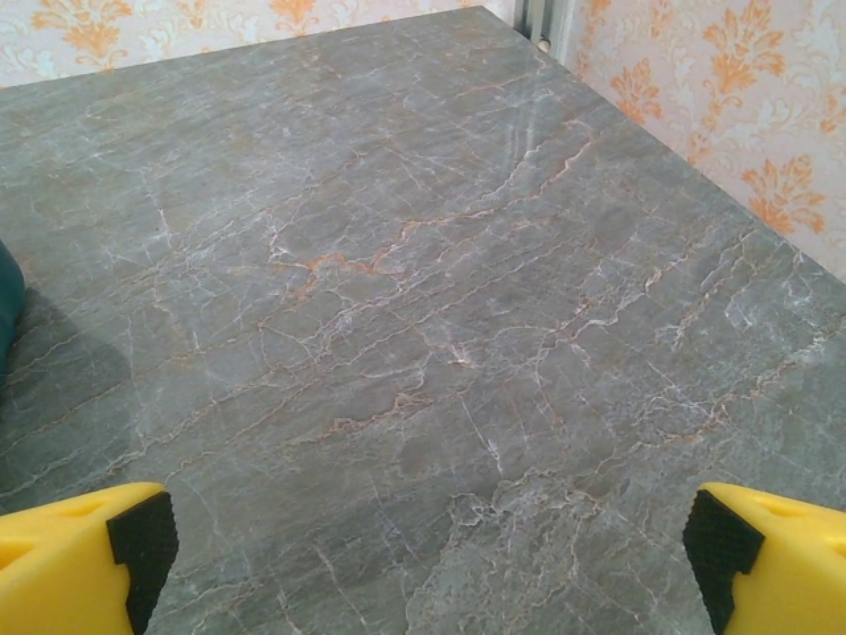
Is the teal tub near (x=7, y=312) less than 42 cm from the gripper's fingertips?
Answer:
yes
